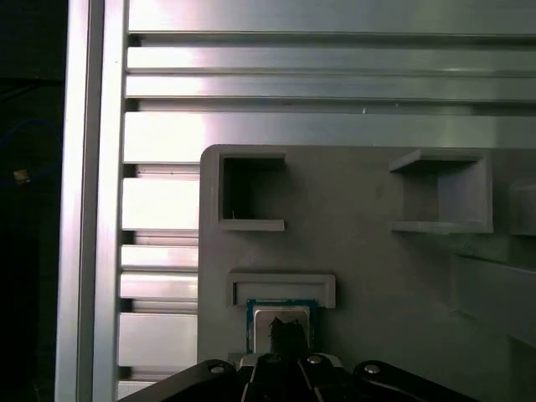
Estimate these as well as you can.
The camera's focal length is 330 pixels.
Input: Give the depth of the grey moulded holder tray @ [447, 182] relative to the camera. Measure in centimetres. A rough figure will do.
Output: 18
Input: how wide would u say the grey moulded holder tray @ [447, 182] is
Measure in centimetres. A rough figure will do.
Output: 5
